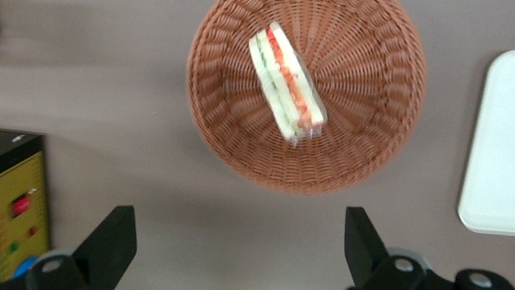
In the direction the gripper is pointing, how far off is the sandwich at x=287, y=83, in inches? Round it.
About 9 in.
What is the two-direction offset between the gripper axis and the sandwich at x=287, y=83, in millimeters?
The gripper should go 34 mm right and 28 mm up.
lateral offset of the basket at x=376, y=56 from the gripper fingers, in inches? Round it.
Should be 6 in right.
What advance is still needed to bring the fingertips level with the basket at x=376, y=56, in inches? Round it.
Around 12 in forward.
